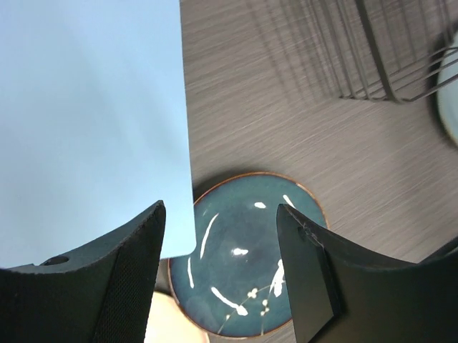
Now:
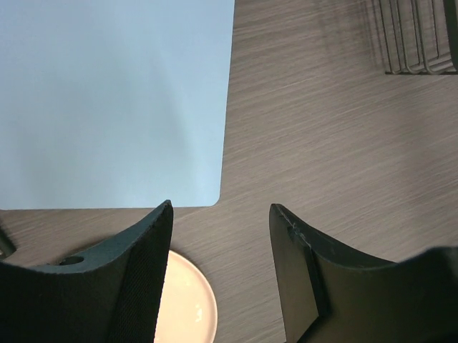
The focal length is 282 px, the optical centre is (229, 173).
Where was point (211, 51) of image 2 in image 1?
[169, 111]
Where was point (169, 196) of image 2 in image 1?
hidden
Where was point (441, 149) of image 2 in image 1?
[400, 158]
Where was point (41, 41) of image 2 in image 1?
[11, 128]
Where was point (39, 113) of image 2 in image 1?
[18, 191]
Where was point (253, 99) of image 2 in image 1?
[216, 143]
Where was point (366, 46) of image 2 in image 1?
[314, 78]
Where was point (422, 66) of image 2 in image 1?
[369, 88]
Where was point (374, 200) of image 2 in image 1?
[344, 215]
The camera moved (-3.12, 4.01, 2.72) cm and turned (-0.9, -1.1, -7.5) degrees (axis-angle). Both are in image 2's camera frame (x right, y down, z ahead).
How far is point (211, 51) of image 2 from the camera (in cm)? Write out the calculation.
Same point in image 1: (169, 111)
Lens distortion: small
Corrected for the turn = (169, 111) rotated by (0.9, 1.1, 7.5) degrees = (183, 100)
Shift in y = 100 - 51 = 49 px
Pixels from centre = 100 - 173 = -73 px
Depth = (focal length × move down - pixels from centre × move ahead) / shift = (282 × 4.01 - (-73) × 2.72) / 49 = (1130.82 - (-198.56)) / 49 = 1329.38 / 49 = 27.1 cm
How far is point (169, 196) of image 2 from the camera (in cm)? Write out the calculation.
Same point in image 1: hidden, so can't triangulate
Depth by eye ≈ 29.1 cm
